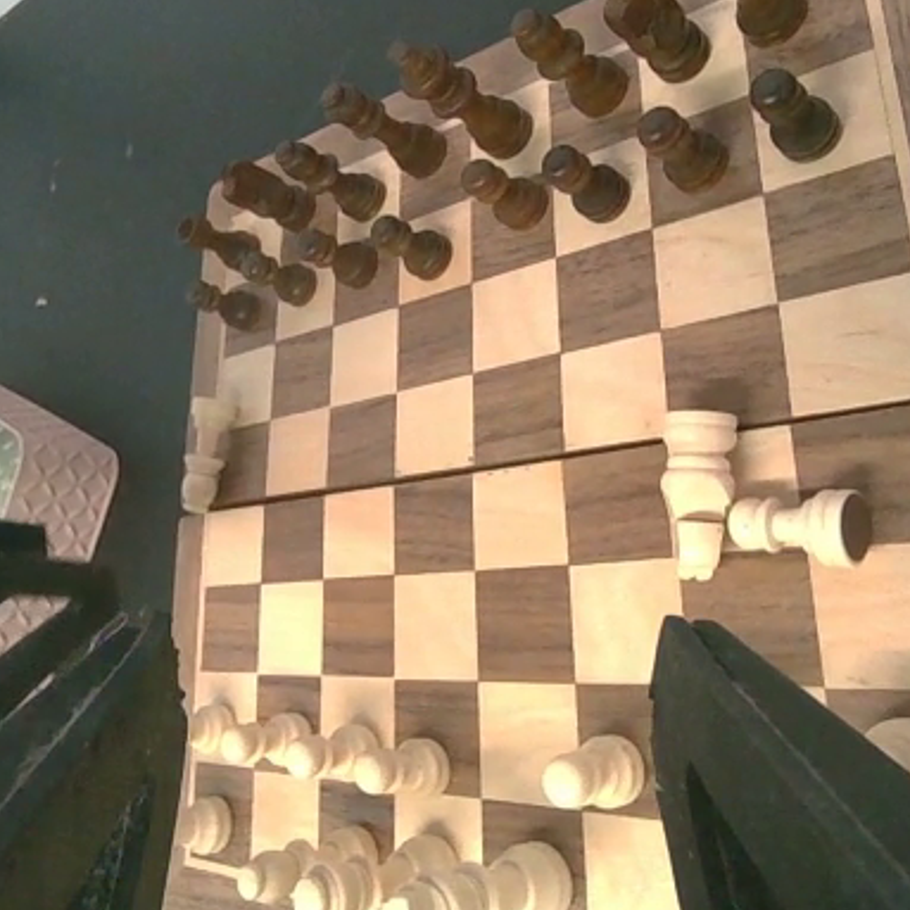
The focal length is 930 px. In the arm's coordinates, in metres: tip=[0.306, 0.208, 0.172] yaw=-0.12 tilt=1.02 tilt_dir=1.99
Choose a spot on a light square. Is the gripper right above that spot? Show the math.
Light square: at (856, 340)
Spot straight below the gripper: (841, 685)
Error right in the image ≈ 0.015 m
Error up in the image ≈ 0.073 m
Image right, in the arm's axes = (cos(yaw), sin(yaw)) = (cos(-0.12), sin(-0.12)) = (0.993, -0.120)
Image up, in the arm's axes = (-sin(yaw), cos(yaw)) = (0.120, 0.993)
Move = error right * image right + error up * image up = 0.015 * (0.993, -0.120) + 0.073 * (0.120, 0.993) = (0.024, 0.071) m
New position = tip + move = (0.306, 0.208) + (0.024, 0.071) = (0.330, 0.279) m
Distance to move = sqrt(0.024^2 + 0.071^2) = 0.075 m
Lined up (within 0.02 m)? 0.075 >= 0.02, so no
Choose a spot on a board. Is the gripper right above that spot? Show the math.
Board: at (443, 443)
Spot straight below the gripper: (841, 685)
Error right in the image ≈ -0.103 m
Error up in the image ≈ 0.071 m
Image right, in the arm's axes = (cos(yaw), sin(yaw)) = (cos(-0.12), sin(-0.12)) = (0.993, -0.120)
Image up, in the arm's axes = (-sin(yaw), cos(yaw)) = (0.120, 0.993)
Move = error right * image right + error up * image up = -0.103 * (0.993, -0.120) + 0.071 * (0.120, 0.993) = (-0.094, 0.083) m
New position = tip + move = (0.306, 0.208) + (-0.094, 0.083) = (0.212, 0.291) m
Distance to move = sqrt((-0.094)^2 + 0.083^2) = 0.125 m
Lined up (within 0.02 m)? 0.125 >= 0.02, so no
